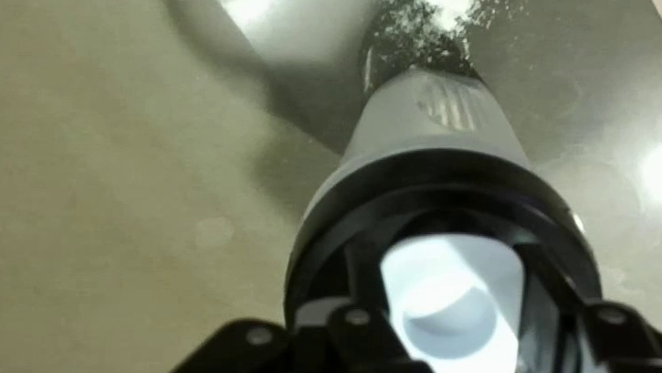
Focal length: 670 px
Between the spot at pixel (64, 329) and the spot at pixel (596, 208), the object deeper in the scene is the spot at pixel (64, 329).
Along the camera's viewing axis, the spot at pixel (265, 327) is 0.12 m out.
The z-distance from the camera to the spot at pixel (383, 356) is 0.11 m.
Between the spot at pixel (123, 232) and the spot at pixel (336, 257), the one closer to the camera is the spot at pixel (336, 257).
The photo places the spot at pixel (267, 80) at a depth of 0.33 m.
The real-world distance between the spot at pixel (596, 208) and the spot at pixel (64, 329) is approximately 0.32 m.
